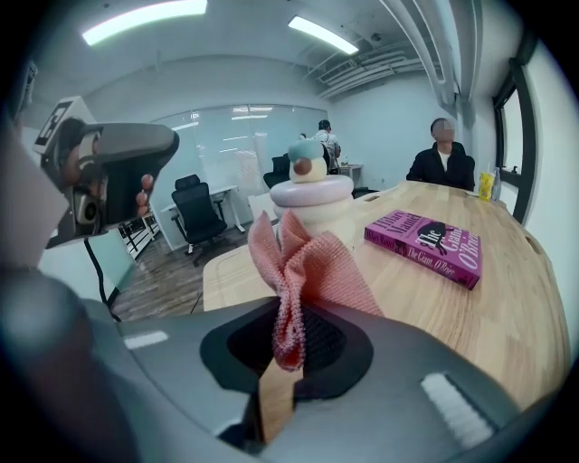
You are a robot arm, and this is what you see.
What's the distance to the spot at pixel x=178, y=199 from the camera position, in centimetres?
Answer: 147.5
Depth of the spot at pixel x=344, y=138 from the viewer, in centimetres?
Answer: 314.0
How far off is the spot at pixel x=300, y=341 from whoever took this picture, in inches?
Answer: 3.2
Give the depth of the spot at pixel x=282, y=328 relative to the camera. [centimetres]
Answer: 8.5
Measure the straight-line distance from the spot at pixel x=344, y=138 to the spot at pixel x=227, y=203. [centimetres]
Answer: 336.6
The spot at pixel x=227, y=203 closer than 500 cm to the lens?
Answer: yes
